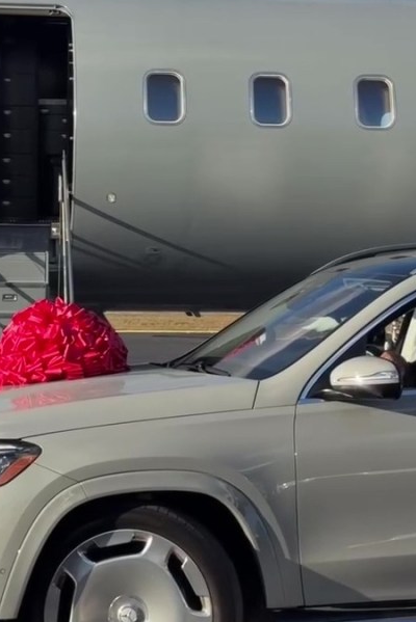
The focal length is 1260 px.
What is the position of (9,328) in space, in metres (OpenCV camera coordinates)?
(-0.94, 0.08, 5.95)

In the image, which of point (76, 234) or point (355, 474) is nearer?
point (355, 474)

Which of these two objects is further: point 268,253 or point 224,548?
point 268,253

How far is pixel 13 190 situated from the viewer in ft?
39.2

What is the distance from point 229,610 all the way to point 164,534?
1.19 feet

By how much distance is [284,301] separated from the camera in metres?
6.01

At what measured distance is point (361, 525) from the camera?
4.75 metres

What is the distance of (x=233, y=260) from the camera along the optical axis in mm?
11794

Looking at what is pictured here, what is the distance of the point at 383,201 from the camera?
1168 centimetres

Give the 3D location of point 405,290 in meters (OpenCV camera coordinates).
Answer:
(0.79, -0.08, 5.10)

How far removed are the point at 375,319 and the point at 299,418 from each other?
1.81 ft

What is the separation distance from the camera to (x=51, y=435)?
15.1 ft

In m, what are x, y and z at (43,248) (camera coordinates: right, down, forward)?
(-1.48, -0.56, 11.30)

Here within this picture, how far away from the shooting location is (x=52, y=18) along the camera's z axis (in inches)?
453

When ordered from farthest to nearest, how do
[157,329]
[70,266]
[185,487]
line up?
1. [157,329]
2. [70,266]
3. [185,487]

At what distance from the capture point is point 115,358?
19.1 ft

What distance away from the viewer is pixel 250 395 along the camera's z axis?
483 centimetres

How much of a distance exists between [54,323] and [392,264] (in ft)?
5.17

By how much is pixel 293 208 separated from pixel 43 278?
238 centimetres

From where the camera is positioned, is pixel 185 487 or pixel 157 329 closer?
pixel 185 487

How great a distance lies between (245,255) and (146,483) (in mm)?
7320

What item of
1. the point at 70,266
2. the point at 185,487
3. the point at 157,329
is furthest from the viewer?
the point at 157,329

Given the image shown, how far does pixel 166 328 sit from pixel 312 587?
116 ft
